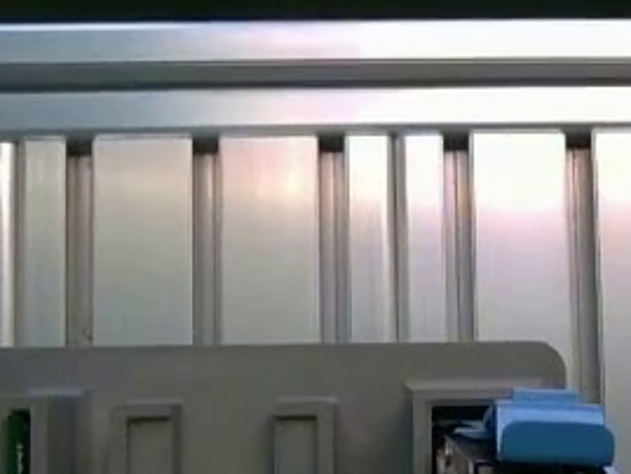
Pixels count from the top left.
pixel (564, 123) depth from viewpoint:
0.297 m.
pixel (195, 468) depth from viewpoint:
0.281 m.
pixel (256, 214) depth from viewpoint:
0.302 m.
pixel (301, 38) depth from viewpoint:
0.310 m.
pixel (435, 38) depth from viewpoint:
0.305 m.
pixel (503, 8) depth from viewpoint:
1.153 m.
